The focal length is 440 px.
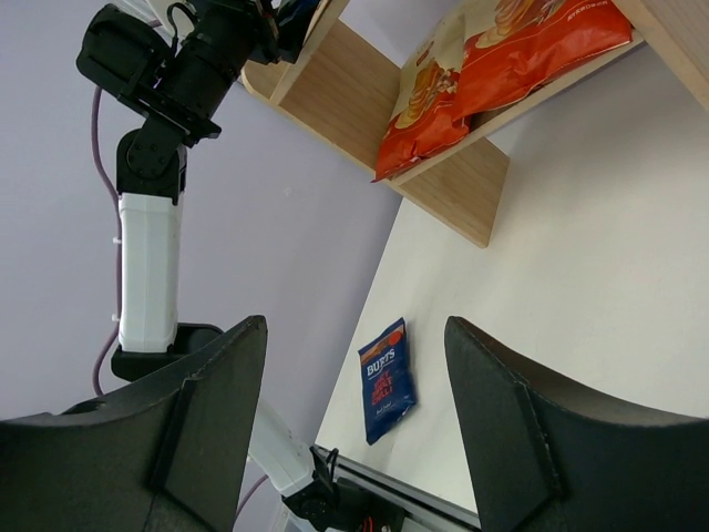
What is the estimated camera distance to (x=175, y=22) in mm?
464

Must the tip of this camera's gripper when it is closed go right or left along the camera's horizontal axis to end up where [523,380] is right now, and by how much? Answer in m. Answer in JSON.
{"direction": "right", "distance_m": 0.035}

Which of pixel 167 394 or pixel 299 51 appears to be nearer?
pixel 167 394

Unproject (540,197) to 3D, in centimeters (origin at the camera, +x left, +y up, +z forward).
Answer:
(-29.1, 11.7, 69.4)

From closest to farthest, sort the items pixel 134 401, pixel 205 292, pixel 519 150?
1. pixel 134 401
2. pixel 519 150
3. pixel 205 292

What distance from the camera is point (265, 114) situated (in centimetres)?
105.1

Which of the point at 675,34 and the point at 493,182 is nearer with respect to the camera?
the point at 675,34

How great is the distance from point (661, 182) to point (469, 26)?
30.0cm

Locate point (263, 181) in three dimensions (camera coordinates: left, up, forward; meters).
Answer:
(0.226, 0.211, 1.023)

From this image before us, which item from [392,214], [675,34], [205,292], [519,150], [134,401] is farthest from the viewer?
[392,214]

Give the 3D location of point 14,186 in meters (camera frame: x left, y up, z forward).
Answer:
(0.634, 0.155, 0.790)

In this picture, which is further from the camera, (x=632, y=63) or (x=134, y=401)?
(x=632, y=63)

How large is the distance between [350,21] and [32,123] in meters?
0.63

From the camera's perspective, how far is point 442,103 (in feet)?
1.71

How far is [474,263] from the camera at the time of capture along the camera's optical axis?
759 mm

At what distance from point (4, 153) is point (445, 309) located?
33.65 inches

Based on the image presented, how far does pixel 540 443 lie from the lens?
0.241 feet

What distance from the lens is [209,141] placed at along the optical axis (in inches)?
38.48

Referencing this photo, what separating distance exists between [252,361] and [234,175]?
0.93 meters

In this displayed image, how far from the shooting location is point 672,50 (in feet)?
1.18

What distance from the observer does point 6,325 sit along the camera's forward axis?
29.67 inches

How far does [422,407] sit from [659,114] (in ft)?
1.75

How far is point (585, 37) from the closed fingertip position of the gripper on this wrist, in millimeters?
365

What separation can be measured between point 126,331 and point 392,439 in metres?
0.45

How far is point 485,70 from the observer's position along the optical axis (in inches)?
17.60

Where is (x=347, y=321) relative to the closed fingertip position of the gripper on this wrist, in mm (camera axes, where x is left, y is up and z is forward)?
(27, -107, 923)

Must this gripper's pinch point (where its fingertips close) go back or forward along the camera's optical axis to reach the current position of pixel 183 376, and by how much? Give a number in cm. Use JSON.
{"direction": "back", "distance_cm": 5.6}
